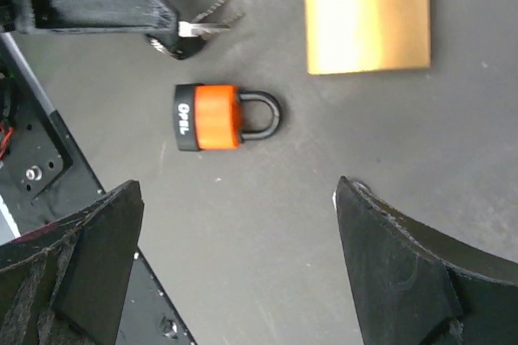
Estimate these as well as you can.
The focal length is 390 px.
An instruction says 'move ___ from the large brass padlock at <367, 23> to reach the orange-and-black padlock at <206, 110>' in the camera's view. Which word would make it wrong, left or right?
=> right
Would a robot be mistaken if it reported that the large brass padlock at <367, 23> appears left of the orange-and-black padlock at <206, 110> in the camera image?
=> yes
